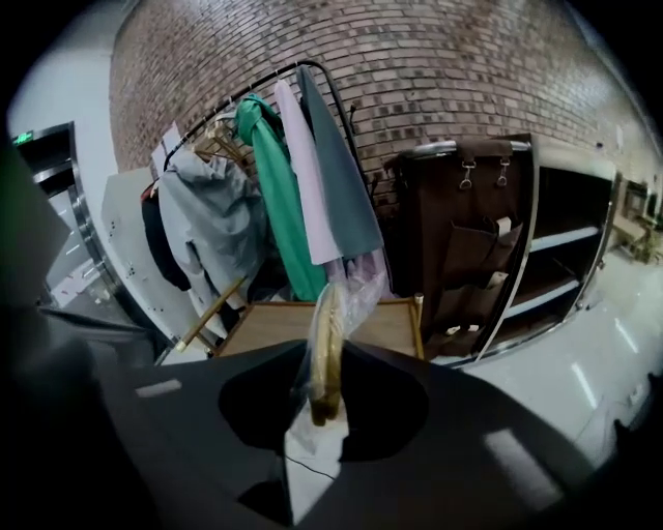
Find the distance between pixel x=222, y=162 and the camera. (in cm) Number only.
Answer: 61.6
I want to know how far pixel x=325, y=153 is from the camera. (in cm) Number only.
Answer: 30.7
distance camera pixel x=326, y=281
(in cm) Number only.
Answer: 51.0
What distance separates pixel x=462, y=296 from the camera? (in cm) Number only.
Answer: 38.7
Which is closer to the camera if you compare pixel x=424, y=197 and pixel x=364, y=329?
Answer: pixel x=424, y=197
Can you measure pixel x=326, y=281 to pixel x=364, y=329? (in cm) Number only.
Answer: 19.2
Estimate depth: pixel x=385, y=325. (in cm) Number only.
Answer: 39.7
need distance pixel x=222, y=162 to pixel x=325, y=153
(in cm) Number only.
Answer: 67.8
